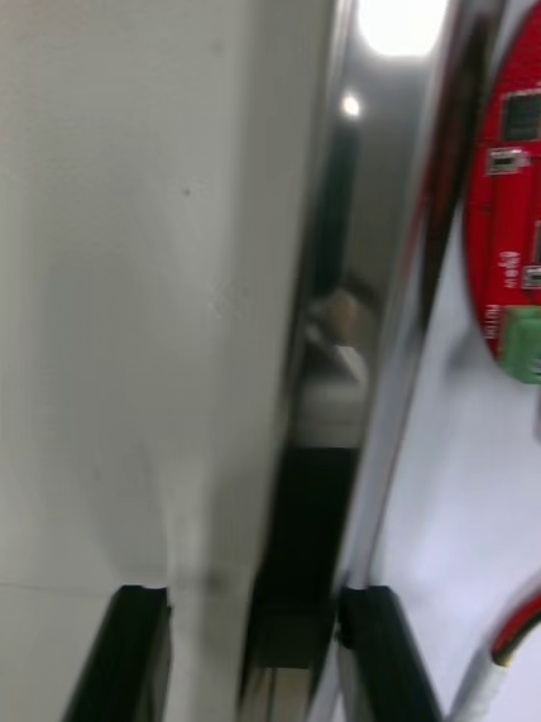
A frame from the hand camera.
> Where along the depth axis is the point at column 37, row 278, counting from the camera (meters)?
Around 0.087 m.
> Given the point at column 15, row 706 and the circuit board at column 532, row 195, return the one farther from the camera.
The point at column 15, row 706.
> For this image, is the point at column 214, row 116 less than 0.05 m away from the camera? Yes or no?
No.
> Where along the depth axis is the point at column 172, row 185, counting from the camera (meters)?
Around 0.081 m.
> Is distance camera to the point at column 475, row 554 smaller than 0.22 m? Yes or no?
Yes.
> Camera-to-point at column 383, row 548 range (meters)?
Around 0.103 m.
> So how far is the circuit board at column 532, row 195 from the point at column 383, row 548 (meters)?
Around 0.071 m.
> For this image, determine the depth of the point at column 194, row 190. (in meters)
Around 0.081 m.
